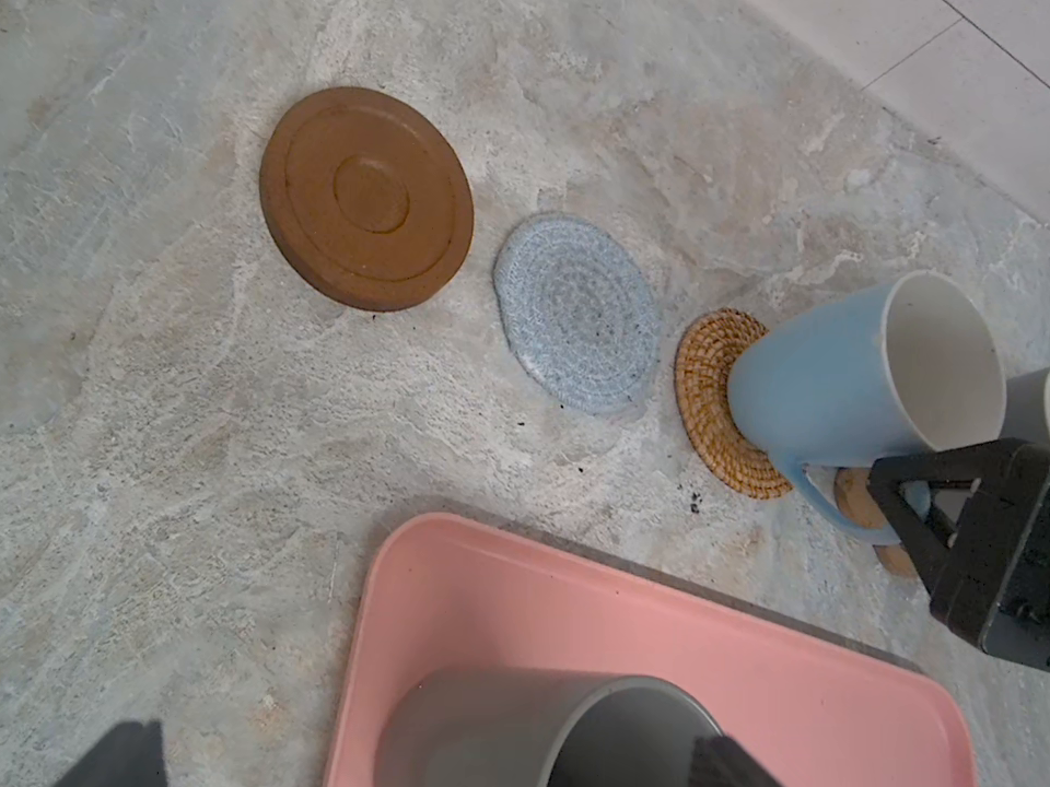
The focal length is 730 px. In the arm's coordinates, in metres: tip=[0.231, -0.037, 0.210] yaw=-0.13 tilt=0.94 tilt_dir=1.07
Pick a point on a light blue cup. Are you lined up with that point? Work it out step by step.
Light blue cup: at (846, 378)
Spot straight below the gripper: (182, 681)
Gap right in the picture: about 0.269 m
Gap up in the picture: about 0.117 m
Picture right, in the arm's axes = (cos(yaw), sin(yaw)) = (cos(-0.13), sin(-0.13)) = (0.992, -0.130)
Picture up, in the arm's axes = (-sin(yaw), cos(yaw)) = (0.130, 0.992)
Move = gap right * picture right + gap up * picture up = 0.269 * (0.992, -0.130) + 0.117 * (0.130, 0.992) = (0.282, 0.081) m
Target = tip + move = (0.231, -0.037) + (0.282, 0.081) = (0.513, 0.044) m
Length of the move = sqrt(0.282^2 + 0.081^2) = 0.293 m
Lined up (within 0.02 m)? 0.293 >= 0.02, so no
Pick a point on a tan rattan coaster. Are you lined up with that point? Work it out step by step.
Tan rattan coaster: at (706, 389)
Spot straight below the gripper: (182, 681)
Gap right in the picture: about 0.270 m
Gap up in the picture: about 0.135 m
Picture right, in the arm's axes = (cos(yaw), sin(yaw)) = (cos(-0.13), sin(-0.13)) = (0.992, -0.130)
Picture up, in the arm's axes = (-sin(yaw), cos(yaw)) = (0.130, 0.992)
Move = gap right * picture right + gap up * picture up = 0.270 * (0.992, -0.130) + 0.135 * (0.130, 0.992) = (0.285, 0.099) m
Target = tip + move = (0.231, -0.037) + (0.285, 0.099) = (0.516, 0.062) m
Length of the move = sqrt(0.285^2 + 0.099^2) = 0.302 m
Lined up (within 0.02 m)? 0.302 >= 0.02, so no
